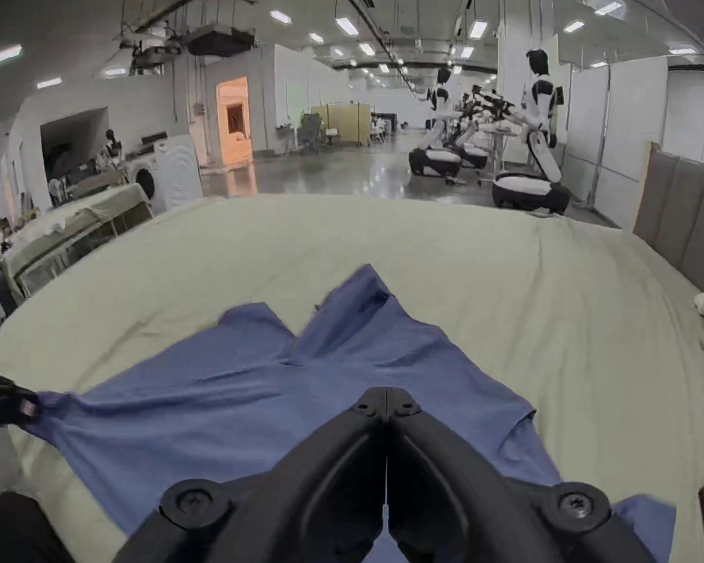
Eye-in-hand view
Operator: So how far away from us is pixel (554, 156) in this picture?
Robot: 300.1 centimetres.
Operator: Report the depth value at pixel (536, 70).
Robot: That's 149.1 centimetres.
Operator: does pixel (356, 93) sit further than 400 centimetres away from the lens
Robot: Yes.
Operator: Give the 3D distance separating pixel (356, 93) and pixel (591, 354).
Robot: I get 809.5 centimetres.
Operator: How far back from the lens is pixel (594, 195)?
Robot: It's 219.1 centimetres away.
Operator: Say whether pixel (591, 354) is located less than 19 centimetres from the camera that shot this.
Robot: No.
